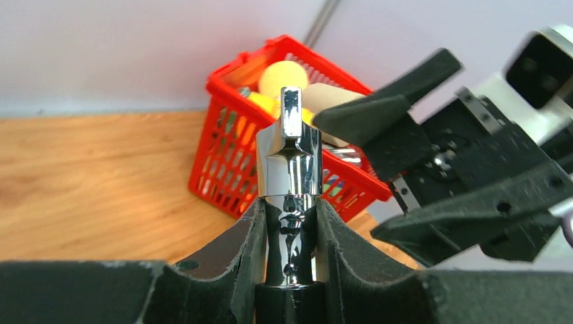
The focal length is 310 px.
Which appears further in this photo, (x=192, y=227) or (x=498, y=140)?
(x=192, y=227)

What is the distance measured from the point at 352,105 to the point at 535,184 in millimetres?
120

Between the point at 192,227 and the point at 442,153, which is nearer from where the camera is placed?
the point at 442,153

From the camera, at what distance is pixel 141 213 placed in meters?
0.503

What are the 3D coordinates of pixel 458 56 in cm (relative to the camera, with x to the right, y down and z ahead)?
(39.4, -24.1, 70.5)

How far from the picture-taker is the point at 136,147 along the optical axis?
0.601 m

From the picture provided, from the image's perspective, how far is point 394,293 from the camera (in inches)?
1.67

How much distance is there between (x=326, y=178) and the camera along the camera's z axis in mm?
468

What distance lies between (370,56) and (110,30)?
60.2 cm

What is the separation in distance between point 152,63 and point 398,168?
23.15 inches

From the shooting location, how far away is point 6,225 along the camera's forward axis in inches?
15.64

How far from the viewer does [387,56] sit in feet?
2.640

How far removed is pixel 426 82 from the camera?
228 millimetres

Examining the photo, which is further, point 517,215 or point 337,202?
point 337,202

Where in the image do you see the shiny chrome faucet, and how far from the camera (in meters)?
(289, 160), 0.123 meters

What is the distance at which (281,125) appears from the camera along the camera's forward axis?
0.391ft

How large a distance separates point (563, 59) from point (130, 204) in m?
0.542

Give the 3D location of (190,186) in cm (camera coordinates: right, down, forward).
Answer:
(-17.3, 4.5, 56.8)
